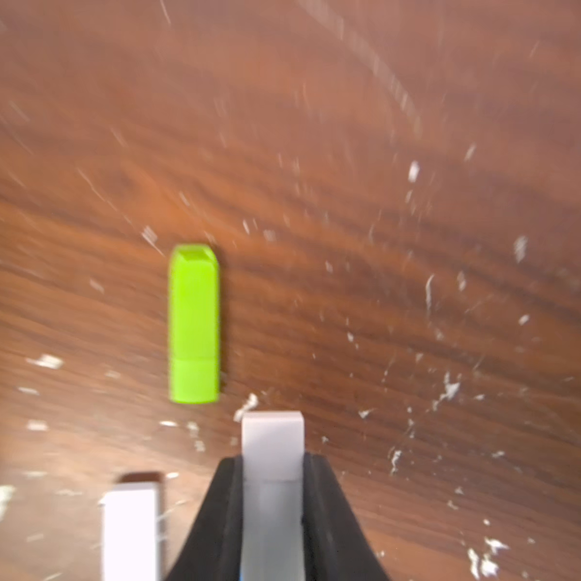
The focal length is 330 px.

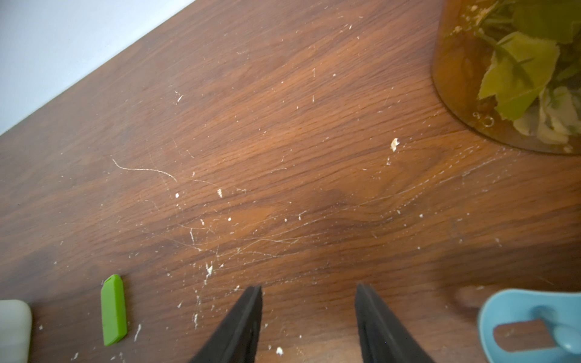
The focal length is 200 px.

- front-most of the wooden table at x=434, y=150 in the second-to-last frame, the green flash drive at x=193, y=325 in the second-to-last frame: The green flash drive.
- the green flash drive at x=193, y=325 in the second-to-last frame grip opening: 0.022 metres.
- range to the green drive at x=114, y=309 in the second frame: 0.198 metres.
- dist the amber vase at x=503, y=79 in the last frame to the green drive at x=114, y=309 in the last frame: 0.352 metres.
